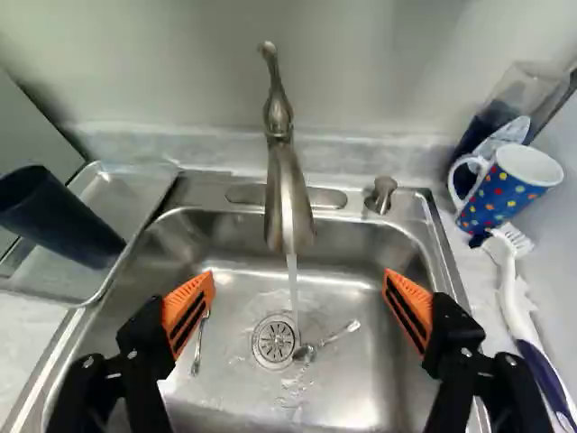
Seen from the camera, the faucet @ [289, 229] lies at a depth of 0.194 meters.
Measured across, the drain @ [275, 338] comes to 0.104 meters.
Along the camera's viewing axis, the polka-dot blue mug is 0.290 meters out.
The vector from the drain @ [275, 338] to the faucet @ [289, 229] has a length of 0.404 meters.
